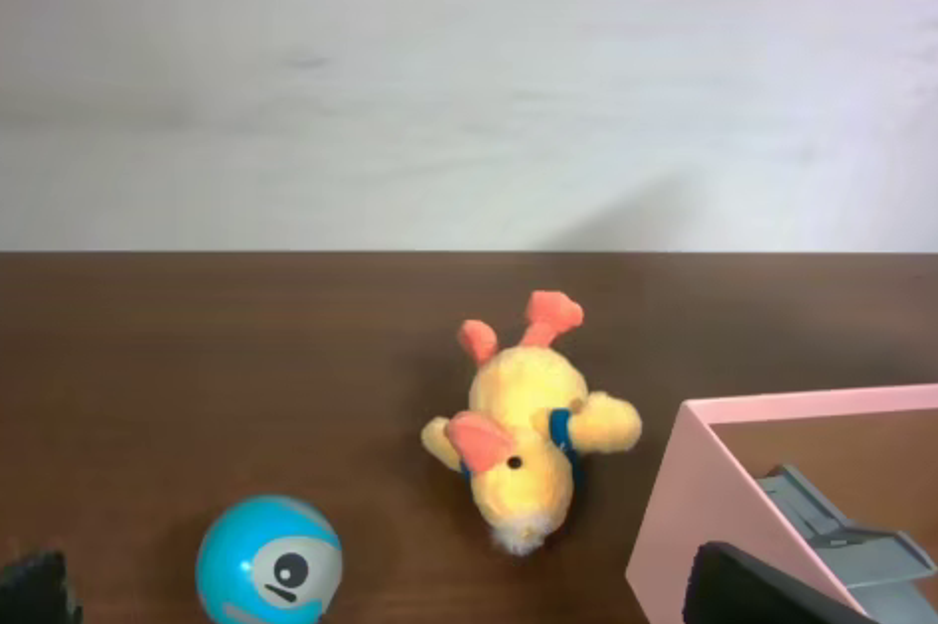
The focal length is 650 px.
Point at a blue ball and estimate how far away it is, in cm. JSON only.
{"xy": [269, 563], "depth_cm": 24.0}
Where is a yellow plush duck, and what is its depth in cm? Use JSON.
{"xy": [537, 422], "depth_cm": 32.7}
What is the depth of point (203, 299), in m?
0.53
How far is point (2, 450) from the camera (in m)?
0.37
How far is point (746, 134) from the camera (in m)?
0.58
